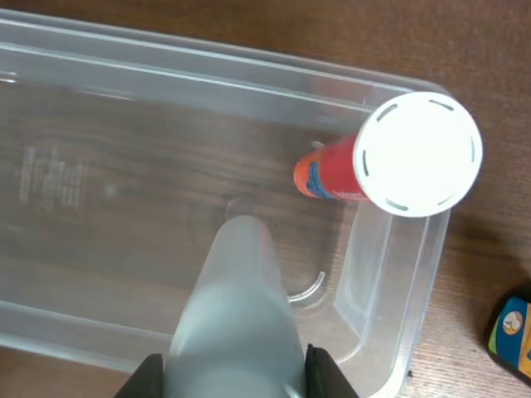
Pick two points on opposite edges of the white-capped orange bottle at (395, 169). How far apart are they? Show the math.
True size ≈ 3.1 cm
Endpoints: (364, 123), (427, 216)
Apparent size = sqrt((427 - 364)^2 + (216 - 123)^2) = 112 px
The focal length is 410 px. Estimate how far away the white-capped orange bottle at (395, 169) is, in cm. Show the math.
Depth = focal length * true size / apparent size = 410 * 3.1 / 112 = 11.3 cm
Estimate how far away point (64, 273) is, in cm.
27.1
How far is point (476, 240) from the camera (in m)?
0.250
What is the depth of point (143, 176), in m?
0.261
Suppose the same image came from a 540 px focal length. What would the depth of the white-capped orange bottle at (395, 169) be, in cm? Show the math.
Depth = focal length * true size / apparent size = 540 * 3.1 / 112 = 14.9 cm
